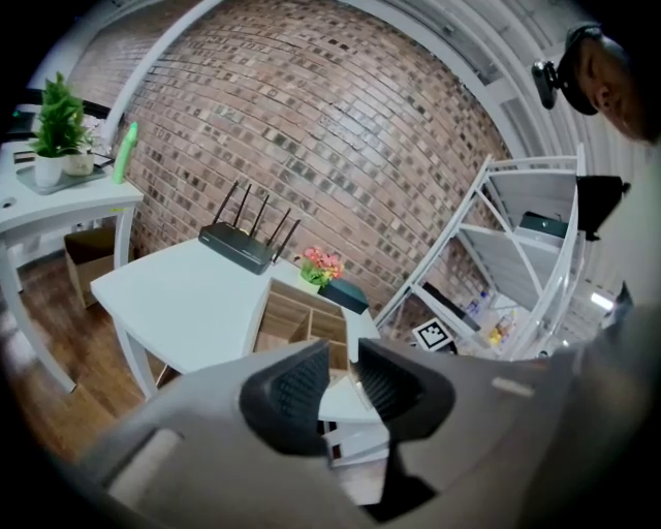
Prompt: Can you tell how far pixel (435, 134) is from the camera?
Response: 590 millimetres

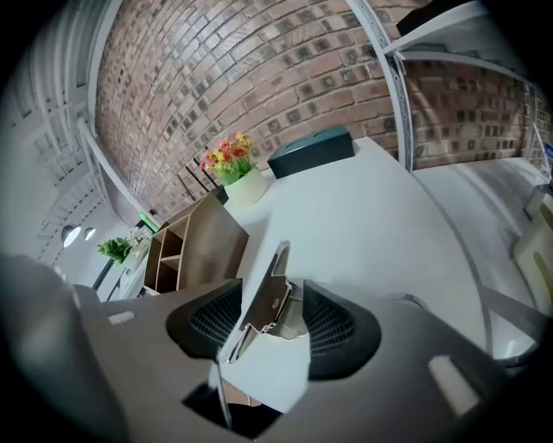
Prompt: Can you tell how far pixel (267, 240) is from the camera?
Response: 221 millimetres

